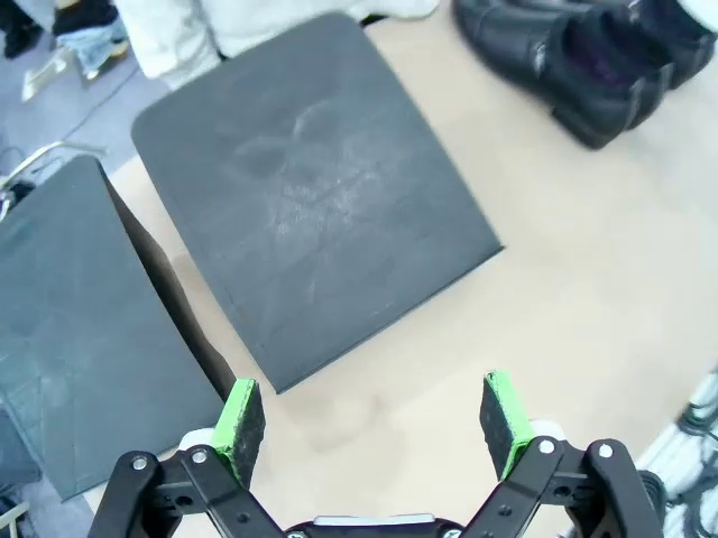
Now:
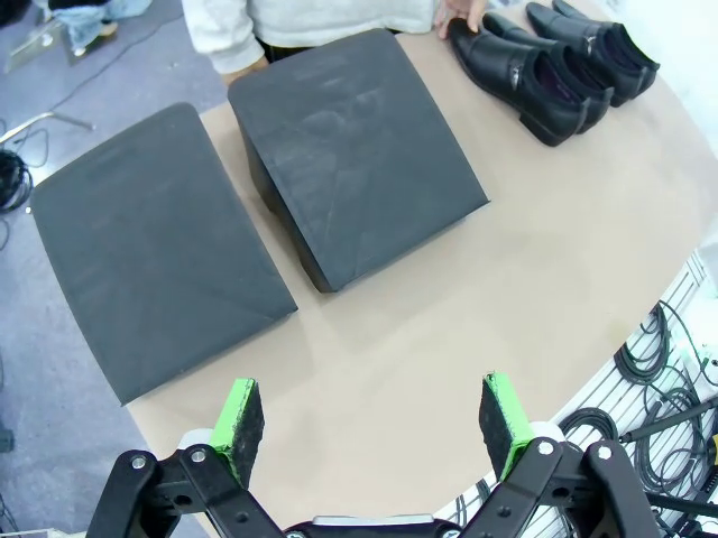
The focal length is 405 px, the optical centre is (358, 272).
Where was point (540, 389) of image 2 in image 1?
hidden
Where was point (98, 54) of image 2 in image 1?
[110, 75]
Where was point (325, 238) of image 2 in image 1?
[264, 320]
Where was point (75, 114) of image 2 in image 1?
[89, 140]
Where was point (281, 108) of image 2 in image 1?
[197, 143]
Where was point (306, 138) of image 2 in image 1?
[232, 181]
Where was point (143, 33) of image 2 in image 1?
hidden
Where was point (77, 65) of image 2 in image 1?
[91, 88]
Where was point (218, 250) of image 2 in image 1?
[132, 341]
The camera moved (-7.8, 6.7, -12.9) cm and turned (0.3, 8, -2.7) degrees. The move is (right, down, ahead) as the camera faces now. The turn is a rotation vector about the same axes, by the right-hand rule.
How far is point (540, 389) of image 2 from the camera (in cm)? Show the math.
Same point in image 1: hidden, so can't triangulate
Estimated depth ~ 46.8 cm
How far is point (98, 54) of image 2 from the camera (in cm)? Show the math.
Same point in image 1: (110, 75)
Lens distortion: too large to triangulate
Estimated depth ~ 152.1 cm
